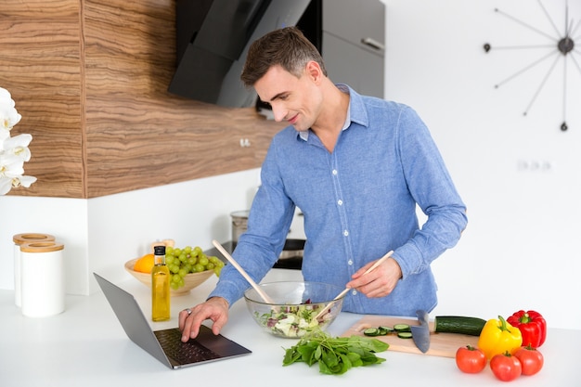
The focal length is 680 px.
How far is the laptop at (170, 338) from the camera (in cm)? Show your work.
Endpoints: (94, 277), (251, 353)
Real span ≈ 36.9 cm
Span in pixels = √((251 - 94)² + (353 - 277)²) = 174 px
Distance from the camera = focal length × real span / span in pixels = 680 × 36.9 / 174 = 144.2 cm
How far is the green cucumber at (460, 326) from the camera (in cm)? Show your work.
Endpoints: (434, 321), (484, 326)
Real span ≈ 11.0 cm
Span in pixels = √((484 - 434)² + (326 - 321)²) = 50 px
Distance from the camera = focal length × real span / span in pixels = 680 × 11.0 / 50 = 149.6 cm
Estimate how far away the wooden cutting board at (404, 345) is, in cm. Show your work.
Endpoints: (347, 330), (476, 346)
Real span ≈ 28.1 cm
Span in pixels = √((476 - 347)² + (346 - 330)²) = 130 px
Distance from the camera = focal length × real span / span in pixels = 680 × 28.1 / 130 = 147.0 cm
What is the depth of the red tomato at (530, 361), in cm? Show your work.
Endpoints: (514, 356), (543, 356)
Real span ≈ 5.3 cm
Span in pixels = 543 - 514 = 29 px
Distance from the camera = focal length × real span / span in pixels = 680 × 5.3 / 29 = 124.3 cm
